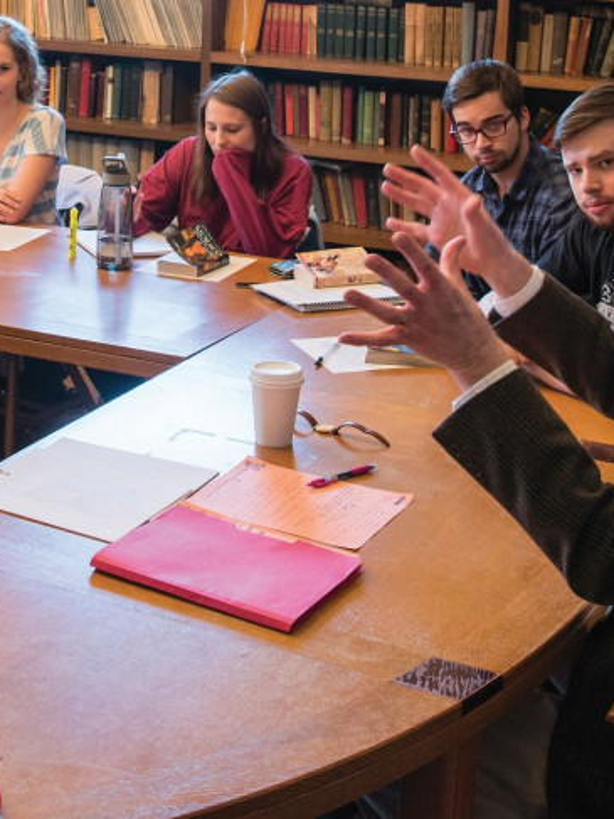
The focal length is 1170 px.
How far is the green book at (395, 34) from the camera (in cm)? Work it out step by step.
Endpoints: (394, 7), (394, 62)
Actual span ≈ 20.1 cm
Span in pixels = 62 - 7 = 55 px
Depth = focal length · actual span / span in pixels = 1170 · 20.1 / 55 = 427.6 cm
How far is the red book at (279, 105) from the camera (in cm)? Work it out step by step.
Endpoints: (275, 81), (281, 135)
Actual span ≈ 21.0 cm
Span in pixels = √((281 - 275)² + (135 - 81)²) = 54 px
Depth = focal length · actual span / span in pixels = 1170 · 21.0 / 54 = 455.0 cm
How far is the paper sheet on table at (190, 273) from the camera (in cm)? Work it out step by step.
Endpoints: (155, 260), (251, 264)
Actual span ≈ 23.7 cm
Span in pixels = √((251 - 155)² + (264 - 260)²) = 96 px
Depth = focal length · actual span / span in pixels = 1170 · 23.7 / 96 = 288.8 cm
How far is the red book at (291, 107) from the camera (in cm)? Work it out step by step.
Endpoints: (290, 84), (290, 136)
Actual span ≈ 20.1 cm
Span in pixels = 136 - 84 = 52 px
Depth = focal length · actual span / span in pixels = 1170 · 20.1 / 52 = 452.2 cm
